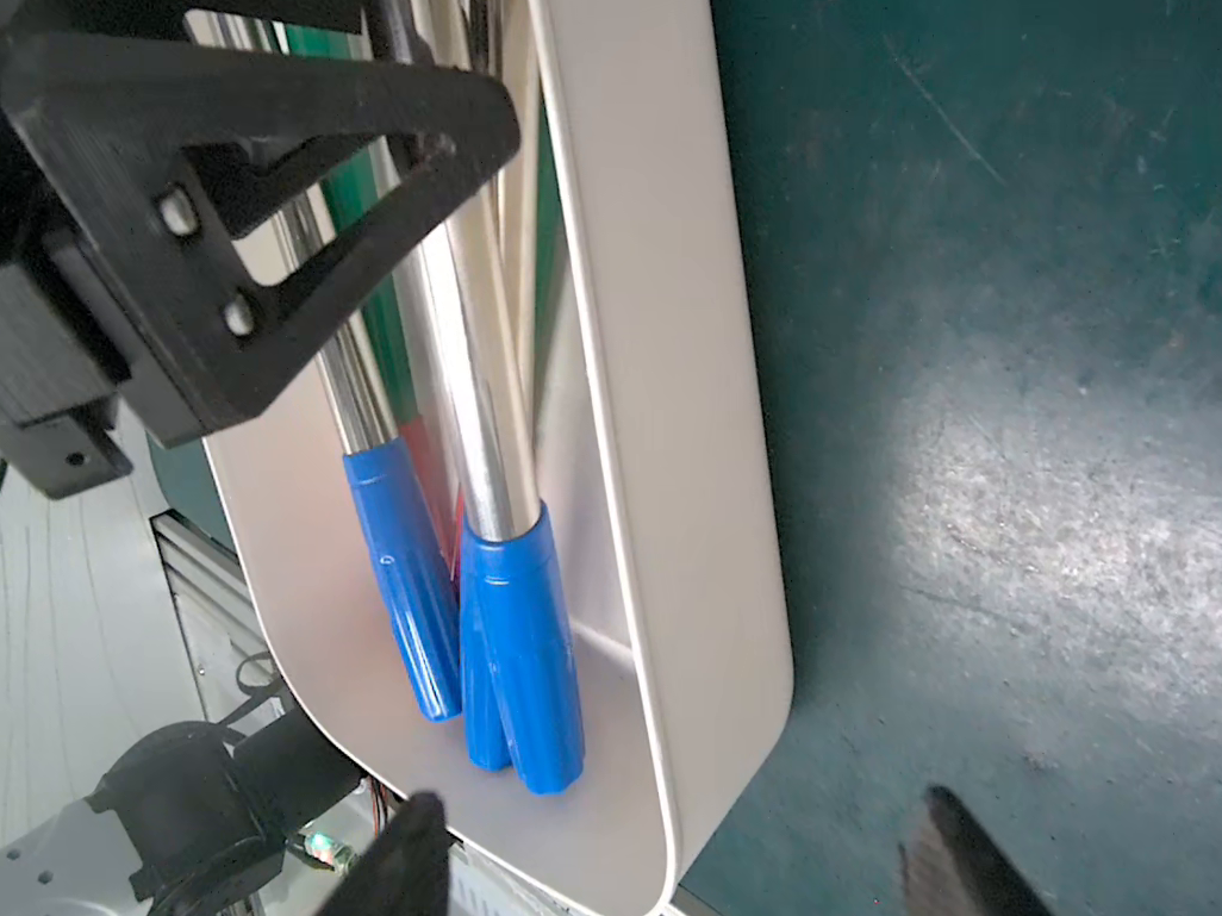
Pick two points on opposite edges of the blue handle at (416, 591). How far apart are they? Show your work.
Real size ≈ 11.0 cm
Opposite edges: (371, 450), (456, 715)
Size in the image = √((456 - 371)² + (715 - 450)²) = 278 px
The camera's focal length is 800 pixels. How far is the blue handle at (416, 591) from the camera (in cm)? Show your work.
Distance from the camera = focal length × real size / size in the image = 800 × 11.0 / 278 = 31.7 cm
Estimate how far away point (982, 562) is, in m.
0.220
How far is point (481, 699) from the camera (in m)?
0.306
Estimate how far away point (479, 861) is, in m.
0.468
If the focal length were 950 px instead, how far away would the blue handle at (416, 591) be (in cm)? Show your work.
Distance from the camera = focal length × real size / size in the image = 950 × 11.0 / 278 = 37.6 cm
